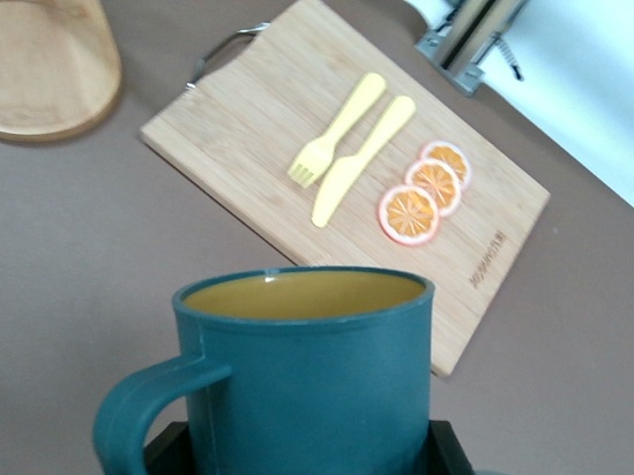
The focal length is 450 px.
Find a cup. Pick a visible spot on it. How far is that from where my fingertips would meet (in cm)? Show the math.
Where the fingertips would meet: pixel (309, 450), depth ≈ 16.4 cm
Cup: pixel (301, 368), depth ≈ 10.6 cm
Forward = object depth − fingertip depth = 10.6 − 16.4 = -5.8 cm
Right of the fingertips ≈ 0.2 cm
Down from the fingertips ≈ -4.2 cm
Total distance = √(forward² + right² + down²) = √((-5.8)² + 0.2² + (-4.2)²) = 7.2 cm
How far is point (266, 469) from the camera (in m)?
0.113
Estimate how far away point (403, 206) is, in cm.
40.8
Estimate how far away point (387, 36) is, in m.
0.490
